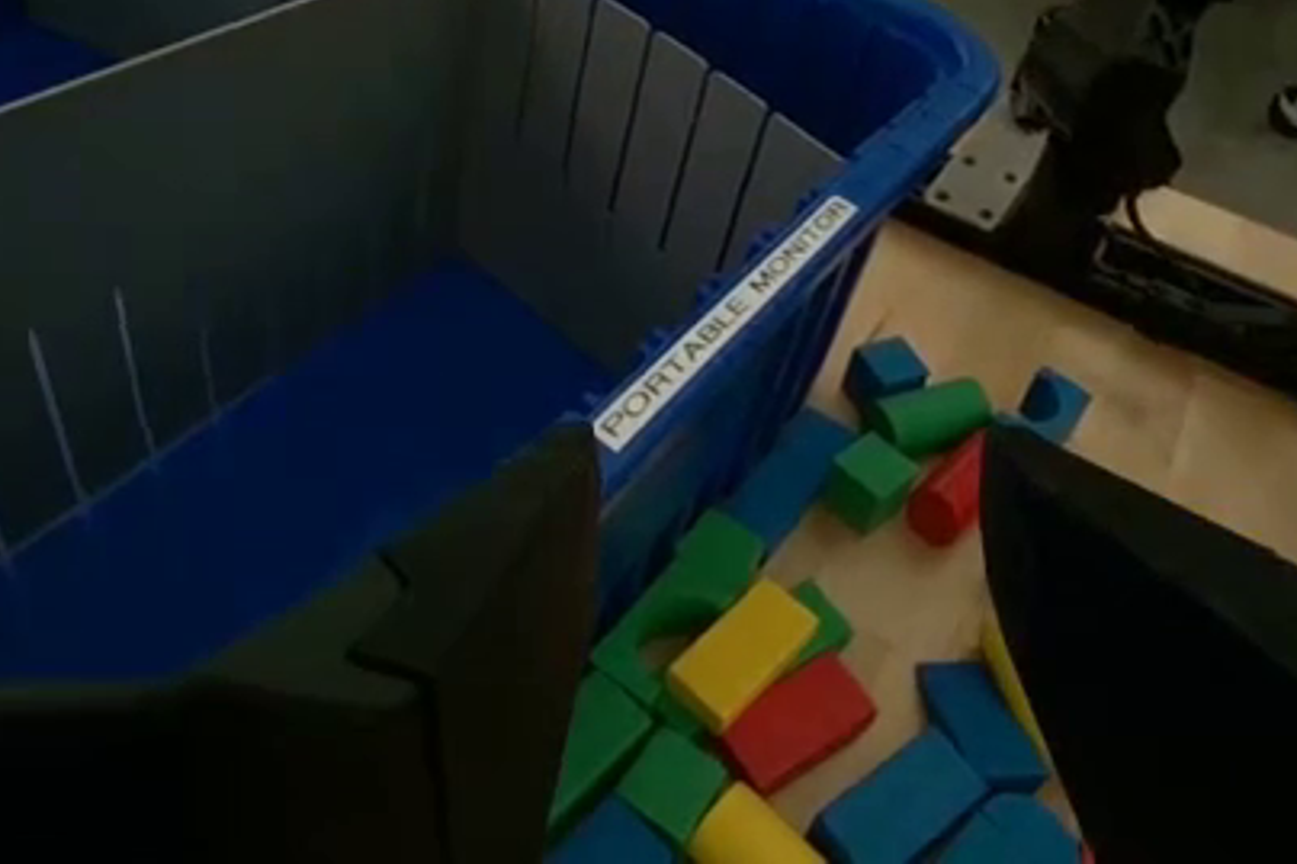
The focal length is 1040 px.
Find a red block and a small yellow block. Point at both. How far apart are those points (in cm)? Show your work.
Red block: pixel (813, 708), depth ≈ 39.9 cm
Small yellow block: pixel (736, 660), depth ≈ 39.3 cm
Difference across the image ≈ 3.6 cm
Depth difference = 39.9 - 39.3 = 0.6 cm
Distance = √(difference across the image² + depth difference²) = √(3.6² + 0.6²) = 3.6 cm
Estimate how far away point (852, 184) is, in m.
0.34
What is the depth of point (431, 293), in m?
0.54
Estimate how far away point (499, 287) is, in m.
0.56
